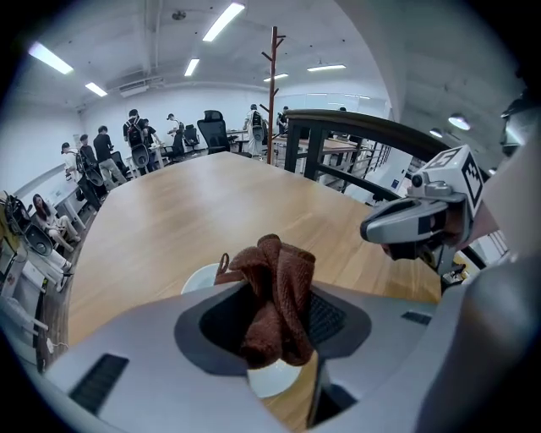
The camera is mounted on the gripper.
Prompt: How much distance separates the camera from the cloth at 275,296?
a) 13 cm
b) 8 cm
Response: b)

Prompt: How much depth separates the spot at 277,304 from the plate at 195,278?
a) 12 cm
b) 8 cm
Response: b)

Prompt: How far away from the viewer does the spot at 229,245 sit?
a) 47 cm
b) 22 cm
Response: b)

Prompt: Depth-wise, the spot at 207,159 or the spot at 195,121: which comes first?
a) the spot at 195,121
b) the spot at 207,159
Response: b)

Prompt: Give me the depth of the spot at 298,287.
a) 7 cm
b) 12 cm
c) 21 cm
Response: a)

Prompt: Please tell me whether the spot at 183,177 or the spot at 365,167 is farther from the camera.
a) the spot at 183,177
b) the spot at 365,167
Response: b)

